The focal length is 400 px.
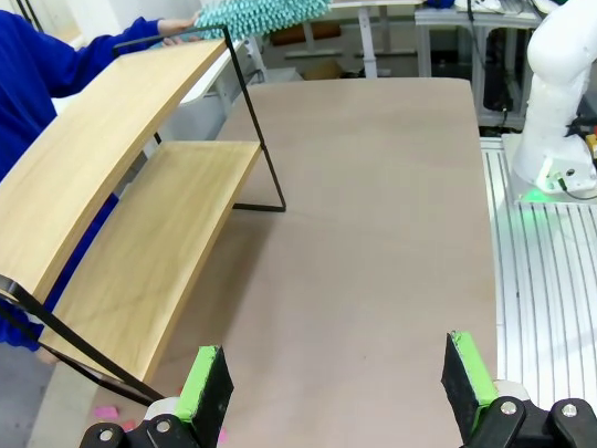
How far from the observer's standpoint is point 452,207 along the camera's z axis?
26.12 inches

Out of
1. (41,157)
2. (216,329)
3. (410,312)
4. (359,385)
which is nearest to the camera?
(41,157)

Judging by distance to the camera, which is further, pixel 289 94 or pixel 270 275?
pixel 289 94

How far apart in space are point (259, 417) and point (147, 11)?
2055mm

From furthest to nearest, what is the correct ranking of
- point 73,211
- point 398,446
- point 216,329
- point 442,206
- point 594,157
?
1. point 594,157
2. point 442,206
3. point 216,329
4. point 398,446
5. point 73,211

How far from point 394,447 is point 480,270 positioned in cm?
29.5

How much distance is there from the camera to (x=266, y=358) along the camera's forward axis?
55.5cm

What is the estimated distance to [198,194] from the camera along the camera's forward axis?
569mm

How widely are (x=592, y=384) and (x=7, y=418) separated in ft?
7.533

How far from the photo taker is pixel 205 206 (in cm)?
55.0

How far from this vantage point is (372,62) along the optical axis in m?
2.022

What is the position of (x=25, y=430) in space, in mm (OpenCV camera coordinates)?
(-1302, 974, 1409)

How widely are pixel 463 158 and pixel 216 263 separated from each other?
1.666ft

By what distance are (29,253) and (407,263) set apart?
1.687 ft

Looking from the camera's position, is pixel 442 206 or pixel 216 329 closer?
pixel 216 329

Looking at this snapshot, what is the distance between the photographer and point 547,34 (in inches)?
21.80

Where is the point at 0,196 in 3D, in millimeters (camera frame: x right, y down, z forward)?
(-344, -33, 373)

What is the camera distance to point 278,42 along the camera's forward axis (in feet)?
11.509

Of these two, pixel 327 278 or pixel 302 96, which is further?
pixel 302 96

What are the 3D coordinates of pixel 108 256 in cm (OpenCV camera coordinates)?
(-27.0, 4.5, 52.8)

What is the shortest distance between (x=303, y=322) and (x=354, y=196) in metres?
0.261

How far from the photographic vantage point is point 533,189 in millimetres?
813

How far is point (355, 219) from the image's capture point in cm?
69.1
